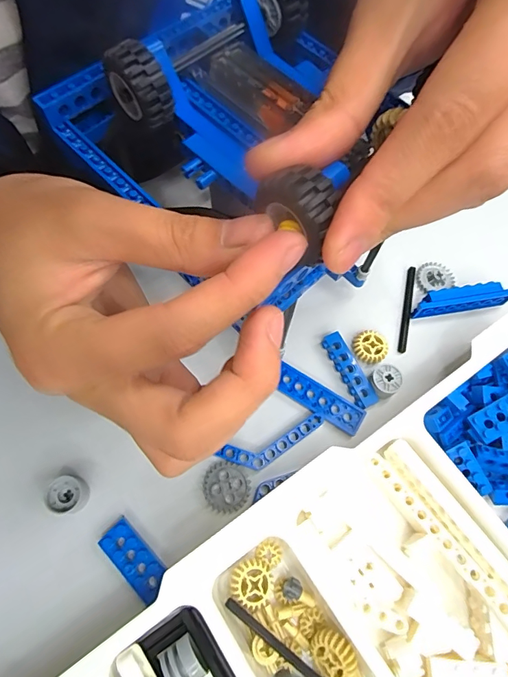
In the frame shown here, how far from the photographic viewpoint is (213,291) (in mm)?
116

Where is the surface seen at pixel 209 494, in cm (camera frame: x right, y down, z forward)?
(-2.3, 8.2, 21.7)

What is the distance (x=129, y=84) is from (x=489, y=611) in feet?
0.878

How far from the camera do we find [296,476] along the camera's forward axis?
0.196 meters

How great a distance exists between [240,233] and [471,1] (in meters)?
0.085

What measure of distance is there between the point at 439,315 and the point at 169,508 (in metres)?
0.198

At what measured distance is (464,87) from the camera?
0.301ft

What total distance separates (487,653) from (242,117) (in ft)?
0.833

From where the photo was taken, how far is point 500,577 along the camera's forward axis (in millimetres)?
189

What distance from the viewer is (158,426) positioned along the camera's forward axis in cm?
12.4

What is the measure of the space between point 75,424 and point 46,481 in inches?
1.25

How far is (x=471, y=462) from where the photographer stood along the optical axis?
212 mm

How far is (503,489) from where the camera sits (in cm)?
21.4

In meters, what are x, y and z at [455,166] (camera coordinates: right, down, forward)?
(0.051, -0.044, 0.105)

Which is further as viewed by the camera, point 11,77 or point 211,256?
point 11,77

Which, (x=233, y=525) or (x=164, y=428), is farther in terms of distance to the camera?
(x=233, y=525)

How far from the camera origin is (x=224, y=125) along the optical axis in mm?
168

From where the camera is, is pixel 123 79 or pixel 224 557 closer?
pixel 123 79

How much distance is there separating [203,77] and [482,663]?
0.914 feet

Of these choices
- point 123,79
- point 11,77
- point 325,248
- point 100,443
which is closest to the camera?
point 325,248

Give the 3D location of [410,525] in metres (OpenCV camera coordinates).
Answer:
(0.081, 0.097, 0.215)

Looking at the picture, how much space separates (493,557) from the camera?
0.191m

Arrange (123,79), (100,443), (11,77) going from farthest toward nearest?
(100,443) → (11,77) → (123,79)
